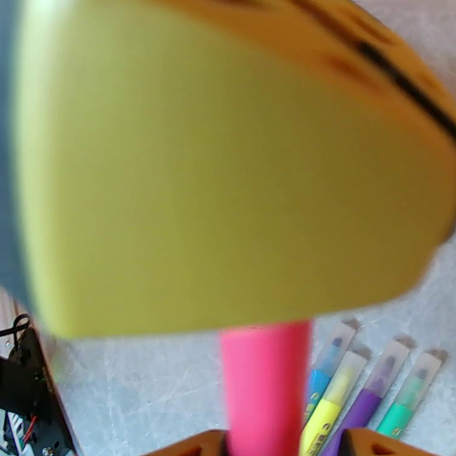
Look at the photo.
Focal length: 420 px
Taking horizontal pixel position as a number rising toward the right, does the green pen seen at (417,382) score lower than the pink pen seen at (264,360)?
no
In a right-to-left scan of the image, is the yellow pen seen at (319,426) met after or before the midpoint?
before
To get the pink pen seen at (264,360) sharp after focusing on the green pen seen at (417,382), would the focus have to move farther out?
no
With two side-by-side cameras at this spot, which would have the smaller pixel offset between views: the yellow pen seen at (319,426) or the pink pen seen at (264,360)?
the yellow pen
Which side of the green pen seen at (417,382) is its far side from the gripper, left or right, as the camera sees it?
right
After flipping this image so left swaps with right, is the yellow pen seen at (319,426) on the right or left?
left
